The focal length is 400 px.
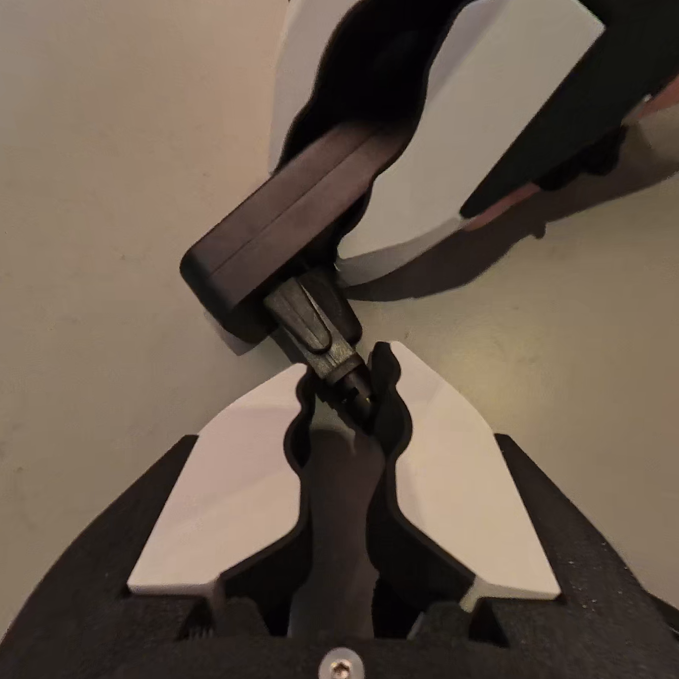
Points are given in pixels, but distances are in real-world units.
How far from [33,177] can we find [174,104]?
0.068 metres

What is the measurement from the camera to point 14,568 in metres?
0.146

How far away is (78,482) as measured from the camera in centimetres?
15.1

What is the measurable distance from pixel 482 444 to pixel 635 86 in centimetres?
7.3

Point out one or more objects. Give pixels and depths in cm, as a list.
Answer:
- black plug (313, 324): 12.4 cm

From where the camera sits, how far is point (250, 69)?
0.600ft

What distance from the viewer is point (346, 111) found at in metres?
0.132

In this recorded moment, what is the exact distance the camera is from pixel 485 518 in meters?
0.070

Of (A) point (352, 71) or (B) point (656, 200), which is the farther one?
(B) point (656, 200)

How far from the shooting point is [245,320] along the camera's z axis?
130mm

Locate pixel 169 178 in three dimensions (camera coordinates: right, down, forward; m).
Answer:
(-0.070, -0.063, 0.177)

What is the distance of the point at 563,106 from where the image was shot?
0.283ft

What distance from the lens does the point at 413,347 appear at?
148 millimetres

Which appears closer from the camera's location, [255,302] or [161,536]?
[161,536]

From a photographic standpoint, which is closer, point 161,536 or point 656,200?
point 161,536

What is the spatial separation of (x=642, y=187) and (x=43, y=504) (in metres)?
0.254

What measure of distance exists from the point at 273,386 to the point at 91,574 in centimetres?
6.0

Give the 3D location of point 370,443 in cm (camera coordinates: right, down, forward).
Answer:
(1.1, 3.9, 14.2)
